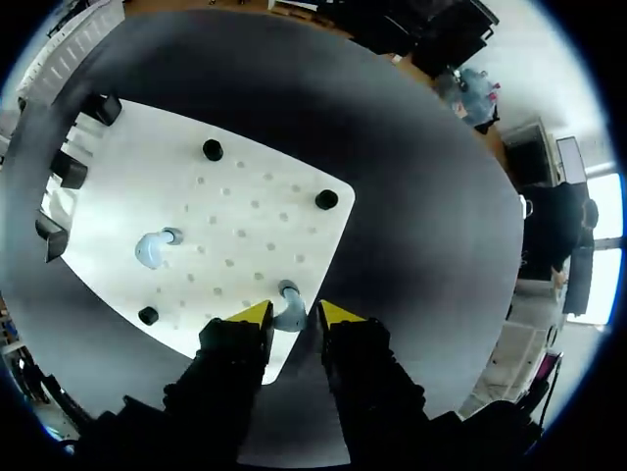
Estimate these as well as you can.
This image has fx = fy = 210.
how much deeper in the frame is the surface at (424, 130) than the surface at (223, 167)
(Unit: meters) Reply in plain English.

The extra depth of the surface at (424, 130) over the surface at (223, 167) is 0.045 m.

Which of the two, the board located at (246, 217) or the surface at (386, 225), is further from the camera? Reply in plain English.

Between the board located at (246, 217) and the surface at (386, 225), the one lying at greater depth is the surface at (386, 225).

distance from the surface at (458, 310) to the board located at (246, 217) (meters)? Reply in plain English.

The real-world distance between the surface at (458, 310) and the board located at (246, 217) is approximately 0.231 m.

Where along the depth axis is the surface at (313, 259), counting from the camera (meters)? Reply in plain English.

The surface at (313, 259) is at a depth of 0.133 m.

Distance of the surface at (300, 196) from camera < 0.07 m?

no

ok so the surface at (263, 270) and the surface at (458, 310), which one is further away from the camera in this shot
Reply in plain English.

In terms of distance to the camera, between the surface at (263, 270) and the surface at (458, 310) the larger belongs to the surface at (458, 310).

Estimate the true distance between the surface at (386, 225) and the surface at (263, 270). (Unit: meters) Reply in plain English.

Measured in 3D, the distance from the surface at (386, 225) to the surface at (263, 270) is 0.097 m.

